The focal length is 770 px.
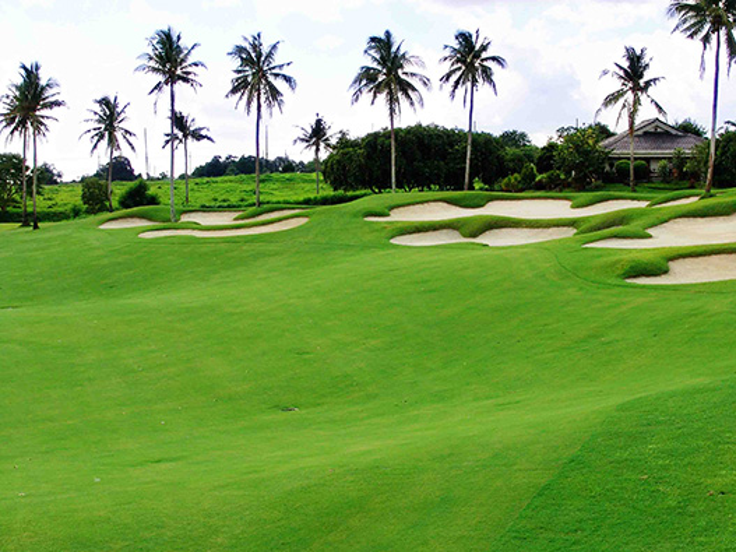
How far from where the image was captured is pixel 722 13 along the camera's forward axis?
41116 mm

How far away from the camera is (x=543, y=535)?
267 inches

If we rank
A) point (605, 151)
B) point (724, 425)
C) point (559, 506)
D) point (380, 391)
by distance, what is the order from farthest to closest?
point (605, 151) → point (380, 391) → point (724, 425) → point (559, 506)

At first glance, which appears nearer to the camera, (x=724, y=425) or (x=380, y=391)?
(x=724, y=425)

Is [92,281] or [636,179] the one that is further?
[636,179]

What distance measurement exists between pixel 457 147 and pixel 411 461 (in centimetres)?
7237

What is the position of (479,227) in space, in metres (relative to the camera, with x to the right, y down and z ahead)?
(5.45, -2.39, 37.48)

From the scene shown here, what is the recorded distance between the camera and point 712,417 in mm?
9072

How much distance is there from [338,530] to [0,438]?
7.94 m

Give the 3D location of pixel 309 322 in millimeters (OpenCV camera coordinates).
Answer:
(-1655, 1299, 21553)

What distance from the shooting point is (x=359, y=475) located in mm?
8578

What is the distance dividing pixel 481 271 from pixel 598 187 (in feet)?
155

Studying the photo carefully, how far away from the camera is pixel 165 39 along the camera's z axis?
54382mm

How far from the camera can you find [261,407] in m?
14.9

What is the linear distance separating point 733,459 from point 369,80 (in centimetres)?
5643

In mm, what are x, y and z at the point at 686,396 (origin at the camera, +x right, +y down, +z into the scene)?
(4254, 1605, 10302)

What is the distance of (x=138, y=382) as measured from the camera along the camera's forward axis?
54.1 feet

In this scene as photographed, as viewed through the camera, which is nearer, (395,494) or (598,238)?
(395,494)

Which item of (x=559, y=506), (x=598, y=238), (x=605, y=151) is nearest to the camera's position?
(x=559, y=506)

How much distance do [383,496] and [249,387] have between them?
27.9ft

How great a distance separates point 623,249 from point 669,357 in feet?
42.0

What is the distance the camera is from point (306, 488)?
8333 mm

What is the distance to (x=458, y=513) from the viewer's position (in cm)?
742
